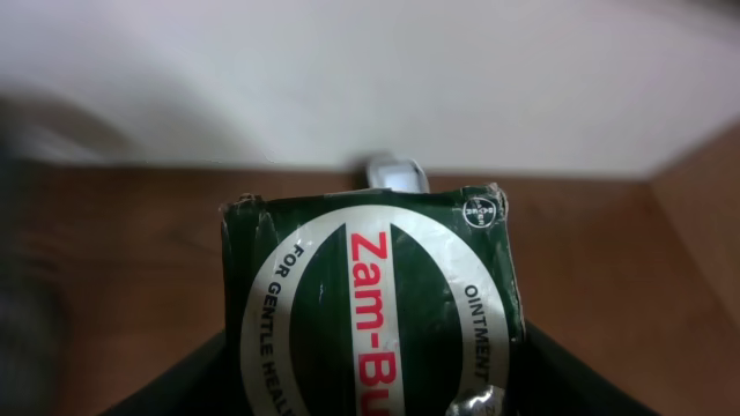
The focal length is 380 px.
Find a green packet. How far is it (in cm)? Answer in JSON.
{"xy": [376, 328], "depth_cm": 7.5}
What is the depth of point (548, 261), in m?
0.68
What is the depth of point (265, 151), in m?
0.51
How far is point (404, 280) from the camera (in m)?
0.08
